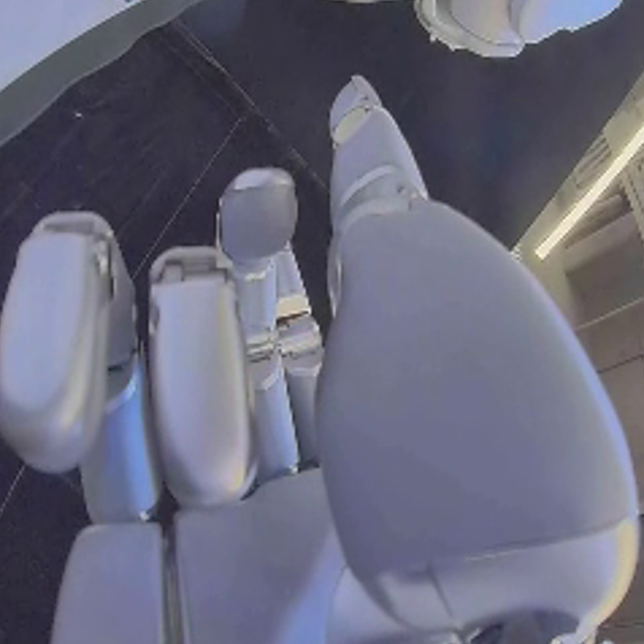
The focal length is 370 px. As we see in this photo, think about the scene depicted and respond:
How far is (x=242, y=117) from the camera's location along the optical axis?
2.641 feet

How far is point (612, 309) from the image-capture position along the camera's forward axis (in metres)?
2.140

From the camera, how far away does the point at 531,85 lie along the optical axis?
0.925m

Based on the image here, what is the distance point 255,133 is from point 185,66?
8.43 inches

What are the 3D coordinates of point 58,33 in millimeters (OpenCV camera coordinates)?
(-198, -155, 191)

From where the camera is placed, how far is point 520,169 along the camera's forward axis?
1.077 metres

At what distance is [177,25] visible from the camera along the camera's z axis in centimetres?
67.2

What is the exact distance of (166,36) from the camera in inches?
26.12

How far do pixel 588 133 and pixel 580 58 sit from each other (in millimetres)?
236

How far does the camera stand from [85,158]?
673 millimetres

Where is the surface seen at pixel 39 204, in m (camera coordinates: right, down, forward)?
(-0.611, -0.173, 0.637)

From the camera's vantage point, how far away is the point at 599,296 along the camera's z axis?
222.2 centimetres

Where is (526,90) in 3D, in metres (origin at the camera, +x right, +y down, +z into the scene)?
(0.648, -0.578, 0.935)

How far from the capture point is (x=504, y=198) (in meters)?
1.134

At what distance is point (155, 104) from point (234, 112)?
18.5 cm
